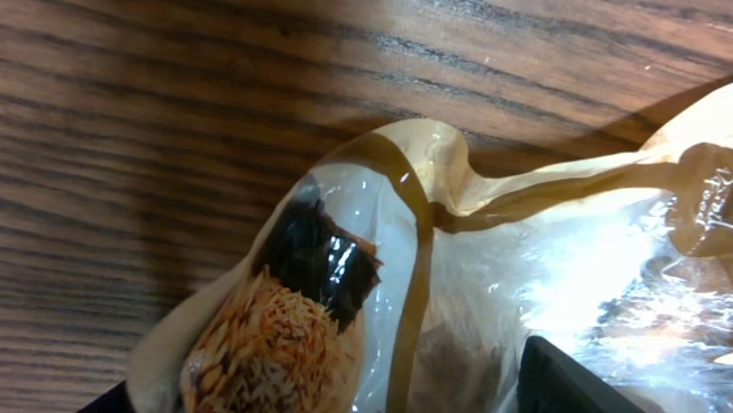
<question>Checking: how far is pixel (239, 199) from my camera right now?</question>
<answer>8.4 centimetres from the camera.</answer>
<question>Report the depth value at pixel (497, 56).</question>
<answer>About 8.0 centimetres from the camera.</answer>
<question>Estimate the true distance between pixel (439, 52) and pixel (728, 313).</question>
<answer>Just about 10.2 centimetres.</answer>
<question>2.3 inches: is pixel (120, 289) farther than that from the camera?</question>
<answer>Yes</answer>
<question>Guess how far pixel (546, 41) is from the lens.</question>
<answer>That's 8.0 centimetres.</answer>
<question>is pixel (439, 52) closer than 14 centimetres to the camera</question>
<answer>Yes</answer>
